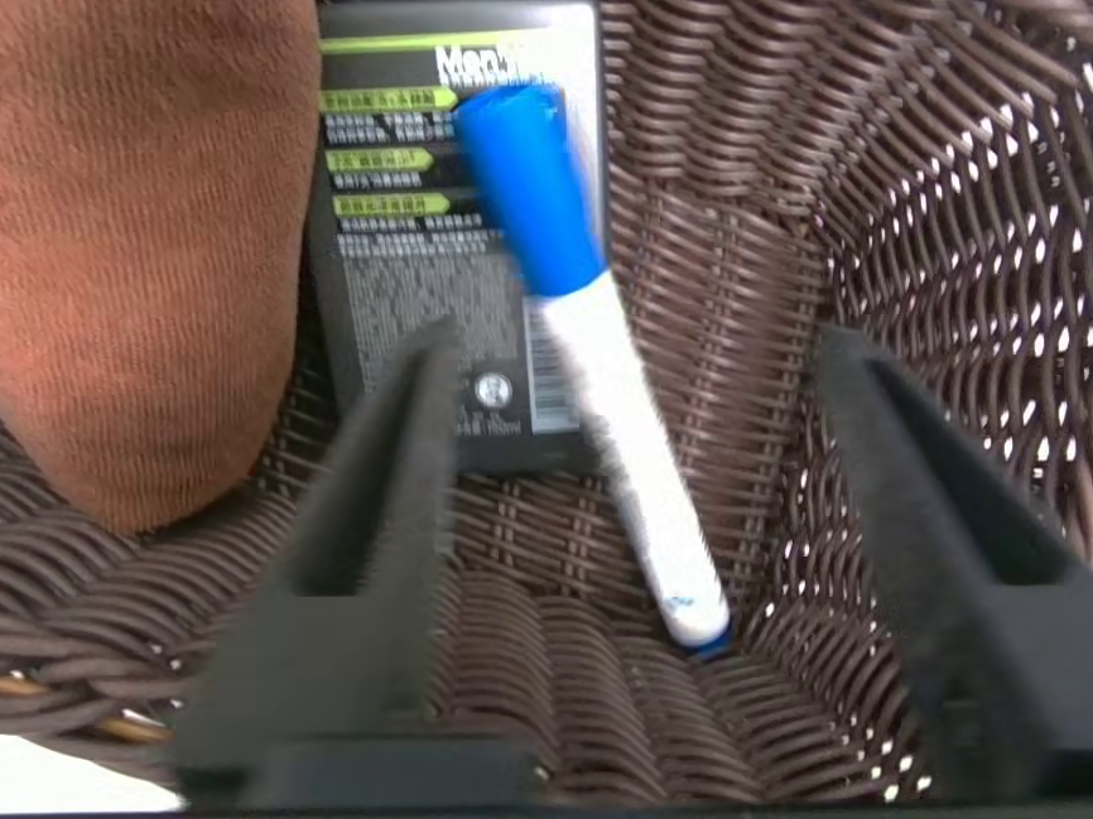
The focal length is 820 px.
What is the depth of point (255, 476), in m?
0.21
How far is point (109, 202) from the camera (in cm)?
12.2
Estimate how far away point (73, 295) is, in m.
0.13
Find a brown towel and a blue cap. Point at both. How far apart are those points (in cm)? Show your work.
Brown towel: at (105, 28), depth ~ 10.6 cm
Blue cap: at (509, 120), depth ~ 14.8 cm
Gap across the image ~ 5.0 cm
Depth gap = 14.8 - 10.6 = 4.2 cm
Distance = sqrt(gap across the image**2 + depth gap**2) = sqrt(5.0**2 + 4.2**2) = 6.5 cm
